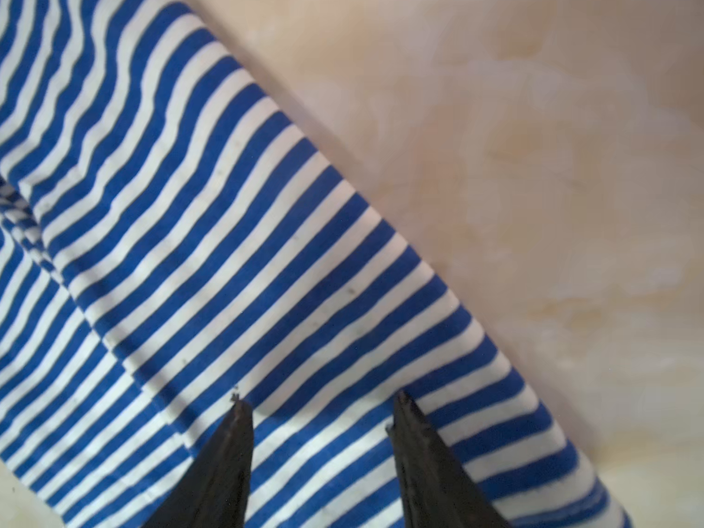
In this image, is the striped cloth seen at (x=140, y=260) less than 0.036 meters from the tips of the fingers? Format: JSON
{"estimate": false}
